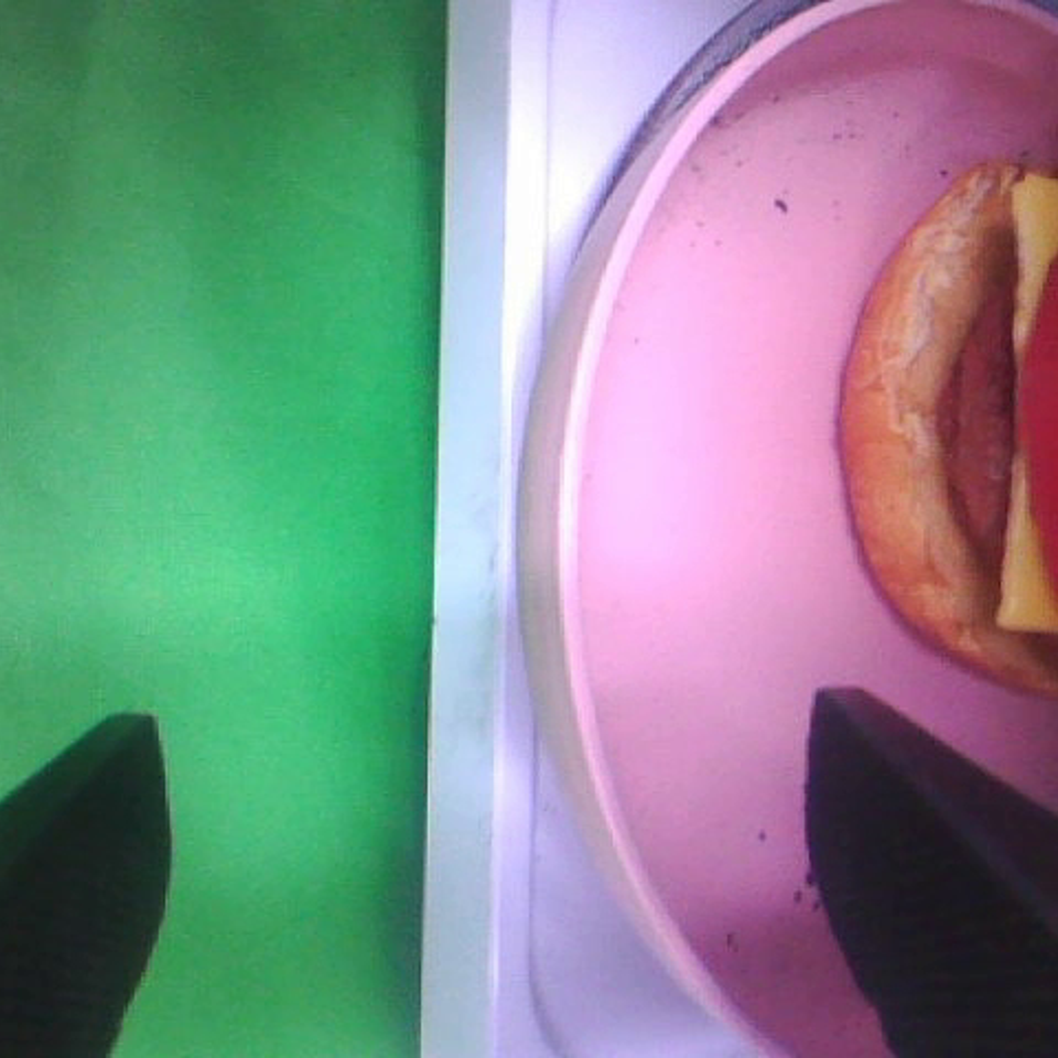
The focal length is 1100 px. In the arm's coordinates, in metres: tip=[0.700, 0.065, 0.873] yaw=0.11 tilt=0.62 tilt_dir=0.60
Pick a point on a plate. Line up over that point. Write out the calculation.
Plate: pixel (719, 574)
Spot straight below the gripper: (148, 600)
Offset right in the image ≈ 0.096 m
Offset up in the image ≈ 0.004 m
Image right, in the arm's axes = (cos(yaw), sin(yaw)) = (cos(0.11), sin(0.11)) = (0.994, 0.110)
Image up, in the arm's axes = (-sin(yaw), cos(yaw)) = (-0.110, 0.994)
Move = offset right * image right + offset up * image up = 0.096 * (0.994, 0.110) + 0.004 * (-0.110, 0.994) = (0.095, 0.015) m
Goal = tip + move = (0.700, 0.065) + (0.095, 0.015) = (0.795, 0.080) m
Distance to move = sqrt(0.095^2 + 0.015^2) = 0.096 m
Lined up before the move (within 0.02 m)? 0.096 >= 0.02, so no
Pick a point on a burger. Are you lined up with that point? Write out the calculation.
Burger: pixel (1026, 419)
Spot straight below the gripper: (148, 600)
Offset right in the image ≈ 0.131 m
Offset up in the image ≈ 0.036 m
Image right, in the arm's axes = (cos(yaw), sin(yaw)) = (cos(0.11), sin(0.11)) = (0.994, 0.110)
Image up, in the arm's axes = (-sin(yaw), cos(yaw)) = (-0.110, 0.994)
Move = offset right * image right + offset up * image up = 0.131 * (0.994, 0.110) + 0.036 * (-0.110, 0.994) = (0.126, 0.050) m
Goal = tip + move = (0.700, 0.065) + (0.126, 0.050) = (0.826, 0.115) m
Distance to move = sqrt(0.126^2 + 0.050^2) = 0.136 m
Lined up (within 0.02 m)? 0.136 >= 0.02, so no
